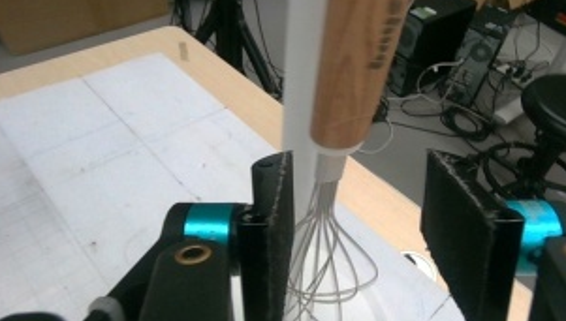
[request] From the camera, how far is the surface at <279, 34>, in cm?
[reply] Somewhere near 212.8 centimetres.
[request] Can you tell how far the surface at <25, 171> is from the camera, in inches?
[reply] It's roughly 20.2 inches from the lens.
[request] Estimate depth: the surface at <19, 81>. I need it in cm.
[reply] 66.6 centimetres, roughly.
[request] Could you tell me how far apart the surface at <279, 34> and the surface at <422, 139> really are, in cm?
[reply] About 95.9 centimetres.
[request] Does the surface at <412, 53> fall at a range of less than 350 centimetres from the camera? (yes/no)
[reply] Yes.
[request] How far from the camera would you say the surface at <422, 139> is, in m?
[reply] About 1.612 metres from the camera.
